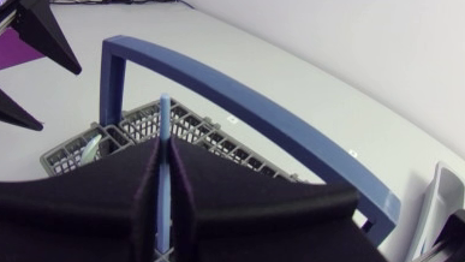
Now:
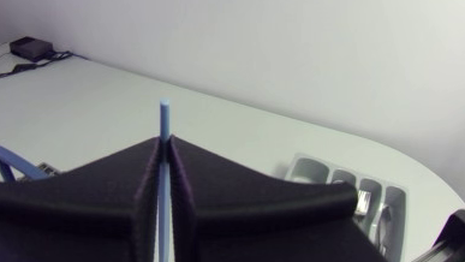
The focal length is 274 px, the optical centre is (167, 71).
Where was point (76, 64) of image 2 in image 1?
[178, 10]
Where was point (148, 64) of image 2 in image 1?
[270, 27]
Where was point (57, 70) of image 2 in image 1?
[155, 11]
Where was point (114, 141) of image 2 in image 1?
hidden
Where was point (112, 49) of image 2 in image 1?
[228, 2]
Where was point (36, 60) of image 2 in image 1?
out of view
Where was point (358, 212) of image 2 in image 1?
out of view
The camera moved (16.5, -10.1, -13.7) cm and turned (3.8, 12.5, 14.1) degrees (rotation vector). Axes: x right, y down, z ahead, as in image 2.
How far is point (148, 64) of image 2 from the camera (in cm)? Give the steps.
Same point in image 1: (270, 27)
Lens distortion: too large to triangulate
Depth ≈ 94.8 cm
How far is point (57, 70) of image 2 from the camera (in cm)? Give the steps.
Same point in image 1: (155, 11)
Lens distortion: too large to triangulate
Depth ≈ 102.7 cm
